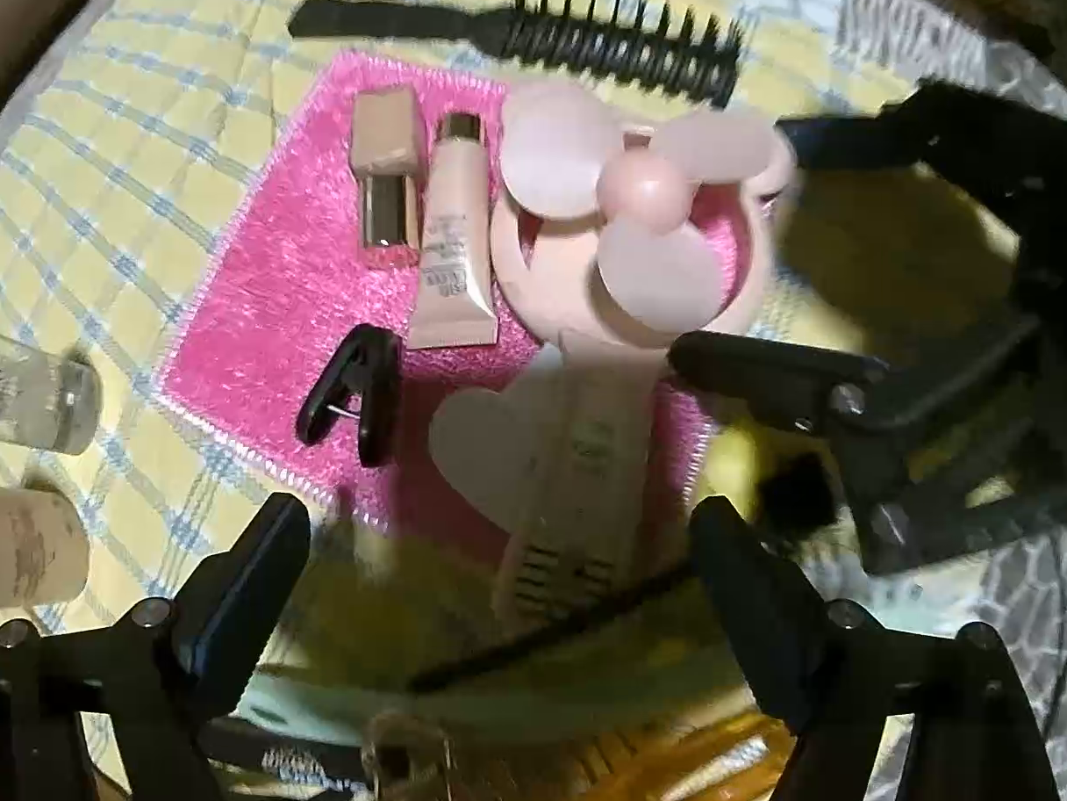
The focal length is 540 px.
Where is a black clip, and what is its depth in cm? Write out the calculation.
Position in the image: (354, 397)
Edge pixels: (318, 377), (400, 407)
Size in the image = sqrt((400 - 318)^2 + (407 - 377)^2) = 87 px
Real size ≈ 2.5 cm
Distance = focal length * real size / size in the image = 540 * 2.5 / 87 = 15.5 cm
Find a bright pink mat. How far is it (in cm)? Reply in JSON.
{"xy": [292, 283], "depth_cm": 17.0}
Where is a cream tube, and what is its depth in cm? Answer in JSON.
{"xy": [454, 248], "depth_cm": 15.4}
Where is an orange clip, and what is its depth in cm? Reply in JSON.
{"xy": [678, 783], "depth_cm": 11.4}
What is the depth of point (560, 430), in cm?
13.3
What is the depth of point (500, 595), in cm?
12.4
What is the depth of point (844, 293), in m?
0.15
